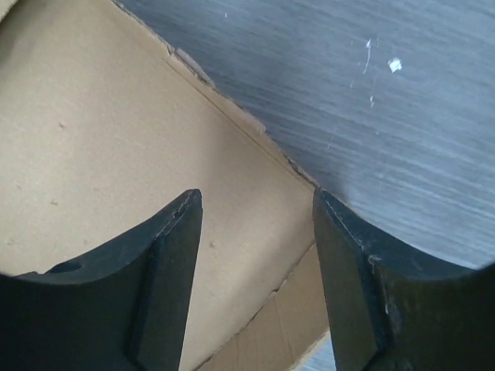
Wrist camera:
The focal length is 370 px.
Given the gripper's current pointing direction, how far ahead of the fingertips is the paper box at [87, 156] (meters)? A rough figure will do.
About 0.05 m
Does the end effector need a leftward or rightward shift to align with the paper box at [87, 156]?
Left
